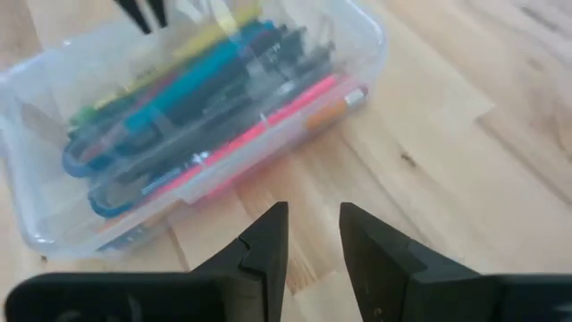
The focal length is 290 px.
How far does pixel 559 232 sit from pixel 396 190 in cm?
8.7

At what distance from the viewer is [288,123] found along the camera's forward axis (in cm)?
18.0

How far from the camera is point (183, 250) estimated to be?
0.562 ft

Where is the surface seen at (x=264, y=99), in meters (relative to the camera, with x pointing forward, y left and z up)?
(0.199, 0.015, 0.044)

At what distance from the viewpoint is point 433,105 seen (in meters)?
0.195

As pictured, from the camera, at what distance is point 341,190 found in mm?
177

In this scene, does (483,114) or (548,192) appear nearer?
(548,192)

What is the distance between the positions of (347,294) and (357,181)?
65 mm

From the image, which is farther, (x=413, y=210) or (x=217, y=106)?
(x=217, y=106)

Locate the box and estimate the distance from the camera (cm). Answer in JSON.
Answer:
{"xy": [179, 116], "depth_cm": 19.2}

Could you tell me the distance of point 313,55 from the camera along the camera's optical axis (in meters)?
0.211

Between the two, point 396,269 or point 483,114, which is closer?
point 396,269

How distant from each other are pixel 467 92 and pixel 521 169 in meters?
0.060

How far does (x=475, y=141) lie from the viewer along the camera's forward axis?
0.182m

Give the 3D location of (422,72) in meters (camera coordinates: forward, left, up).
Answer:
(0.206, -0.096, 0.065)

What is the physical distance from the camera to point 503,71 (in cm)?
20.0

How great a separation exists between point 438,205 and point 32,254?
248mm

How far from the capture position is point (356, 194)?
0.175 m
